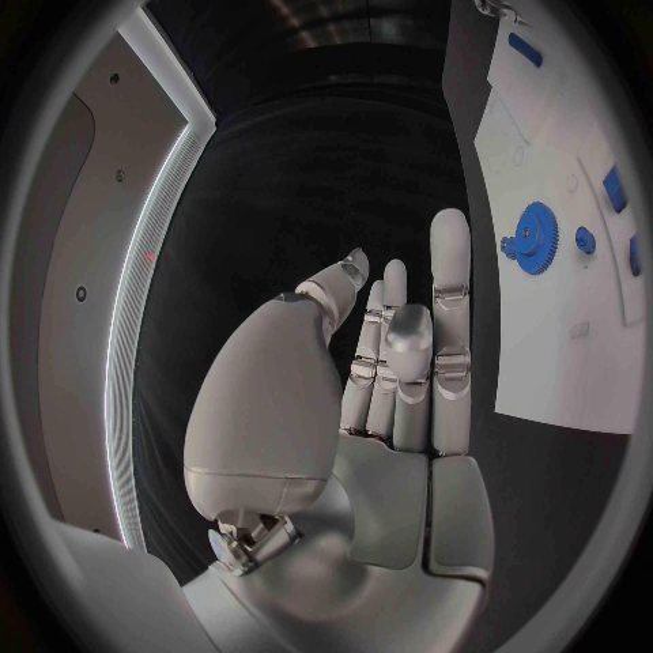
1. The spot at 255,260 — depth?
Around 70.2 centimetres
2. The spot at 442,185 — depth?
Around 57.1 centimetres
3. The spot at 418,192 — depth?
Around 59.0 centimetres
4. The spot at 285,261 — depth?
Around 66.8 centimetres
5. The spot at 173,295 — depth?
Around 81.5 centimetres
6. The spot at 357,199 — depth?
Around 64.2 centimetres
